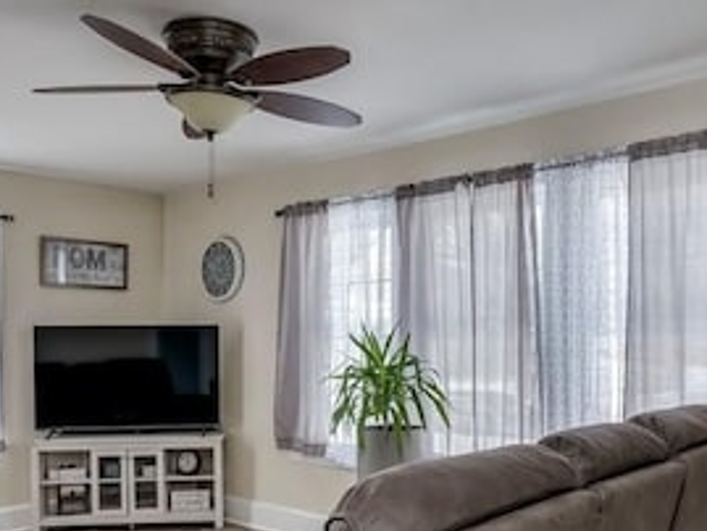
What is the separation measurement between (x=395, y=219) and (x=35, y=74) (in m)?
2.01

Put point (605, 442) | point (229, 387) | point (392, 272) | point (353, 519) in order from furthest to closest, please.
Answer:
point (229, 387), point (392, 272), point (605, 442), point (353, 519)

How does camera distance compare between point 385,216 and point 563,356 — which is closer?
point 563,356

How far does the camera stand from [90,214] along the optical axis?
599cm

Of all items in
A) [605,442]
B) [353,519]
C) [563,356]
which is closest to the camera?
[353,519]

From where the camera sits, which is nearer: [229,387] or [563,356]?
[563,356]

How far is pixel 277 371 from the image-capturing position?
17.6ft

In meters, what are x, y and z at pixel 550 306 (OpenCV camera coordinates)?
(0.98, 0.21, 3.95)

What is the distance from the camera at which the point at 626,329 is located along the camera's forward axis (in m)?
3.63

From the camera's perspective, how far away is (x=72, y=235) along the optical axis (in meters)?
5.88

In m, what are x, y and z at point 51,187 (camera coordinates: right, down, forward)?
(-2.08, -0.51, 5.80)

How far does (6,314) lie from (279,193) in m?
1.98

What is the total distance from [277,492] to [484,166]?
2.60m

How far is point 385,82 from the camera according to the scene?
12.3 ft

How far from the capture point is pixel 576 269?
387 centimetres

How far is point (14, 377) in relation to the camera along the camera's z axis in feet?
18.0

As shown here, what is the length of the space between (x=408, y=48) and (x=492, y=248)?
4.19 feet

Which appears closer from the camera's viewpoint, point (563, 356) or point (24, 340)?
point (563, 356)

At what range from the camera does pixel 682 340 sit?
3.45 meters

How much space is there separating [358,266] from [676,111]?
80.3 inches

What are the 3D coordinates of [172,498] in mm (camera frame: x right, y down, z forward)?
(-1236, 1601, 5483)

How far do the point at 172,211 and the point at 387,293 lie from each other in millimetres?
2320

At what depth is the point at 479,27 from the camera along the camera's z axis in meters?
3.13
